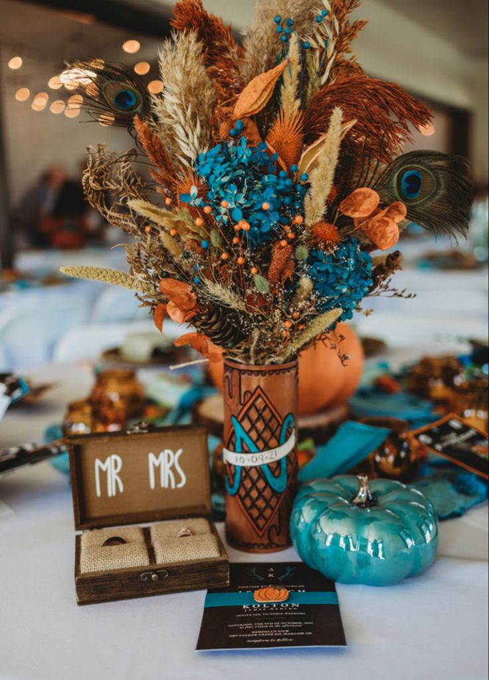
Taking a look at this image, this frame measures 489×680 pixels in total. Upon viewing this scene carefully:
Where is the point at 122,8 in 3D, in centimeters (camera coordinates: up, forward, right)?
(238, 436, -87)

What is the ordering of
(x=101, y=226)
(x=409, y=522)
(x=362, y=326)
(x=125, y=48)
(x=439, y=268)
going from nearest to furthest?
(x=409, y=522) → (x=125, y=48) → (x=362, y=326) → (x=439, y=268) → (x=101, y=226)

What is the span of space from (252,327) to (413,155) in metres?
0.30

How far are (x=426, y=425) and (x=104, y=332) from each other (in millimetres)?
1336

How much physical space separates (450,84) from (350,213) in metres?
9.76

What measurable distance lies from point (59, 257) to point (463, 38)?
20.5ft

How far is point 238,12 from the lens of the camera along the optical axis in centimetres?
132

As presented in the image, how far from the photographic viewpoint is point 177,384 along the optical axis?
61.6 inches

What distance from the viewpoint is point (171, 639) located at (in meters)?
0.71

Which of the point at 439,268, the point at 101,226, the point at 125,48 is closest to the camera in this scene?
the point at 125,48

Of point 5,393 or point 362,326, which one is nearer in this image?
point 5,393

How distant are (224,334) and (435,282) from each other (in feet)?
11.8

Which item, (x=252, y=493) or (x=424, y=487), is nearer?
(x=252, y=493)

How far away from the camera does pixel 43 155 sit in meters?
8.88

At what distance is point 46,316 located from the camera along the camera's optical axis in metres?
2.65

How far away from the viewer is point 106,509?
938 millimetres

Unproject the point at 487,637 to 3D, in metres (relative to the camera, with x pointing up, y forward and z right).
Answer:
(-0.35, 0.71, 0.29)

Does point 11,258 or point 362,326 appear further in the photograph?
point 11,258

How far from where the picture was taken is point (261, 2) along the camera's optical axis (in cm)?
79

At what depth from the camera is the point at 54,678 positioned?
2.15 feet

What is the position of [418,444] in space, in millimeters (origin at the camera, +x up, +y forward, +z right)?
(-193, 1122, 321)

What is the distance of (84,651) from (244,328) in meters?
0.44

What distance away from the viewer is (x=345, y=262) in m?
0.78
